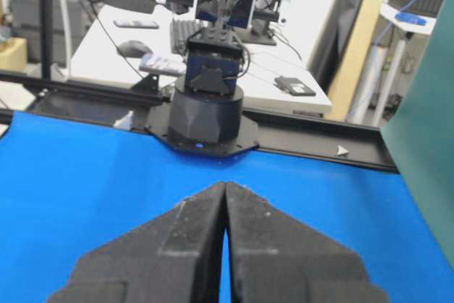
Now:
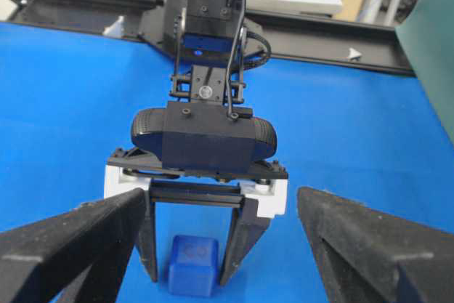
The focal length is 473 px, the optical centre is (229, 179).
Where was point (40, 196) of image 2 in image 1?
[46, 274]
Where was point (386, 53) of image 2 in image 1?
[371, 150]
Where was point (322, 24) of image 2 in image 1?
[313, 123]
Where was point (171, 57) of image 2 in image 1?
[174, 148]
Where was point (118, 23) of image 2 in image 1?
[128, 117]
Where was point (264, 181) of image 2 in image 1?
hidden
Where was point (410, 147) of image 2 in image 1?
[394, 239]
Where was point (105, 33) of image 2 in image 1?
[115, 125]
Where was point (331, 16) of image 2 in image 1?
[322, 115]
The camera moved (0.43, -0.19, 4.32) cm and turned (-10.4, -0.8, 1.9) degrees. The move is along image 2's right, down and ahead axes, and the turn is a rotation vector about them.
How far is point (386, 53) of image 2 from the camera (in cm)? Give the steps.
Same point in image 1: (371, 150)
Lens distortion: small
Without the rotation = (371, 150) rotated by (10.4, 0.8, -1.9) degrees = (380, 57)
Shift in x = 380 - 386 = -6 px, too small to triangulate
Depth by eye ≈ 85.1 cm
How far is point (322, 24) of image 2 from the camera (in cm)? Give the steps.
Same point in image 1: (313, 123)
Lens distortion: small
Without the rotation = (313, 123) rotated by (10.4, 0.8, -1.9) degrees = (320, 30)
Shift in y = 30 - 24 = 6 px, too small to triangulate
Depth by eye ≈ 87.2 cm
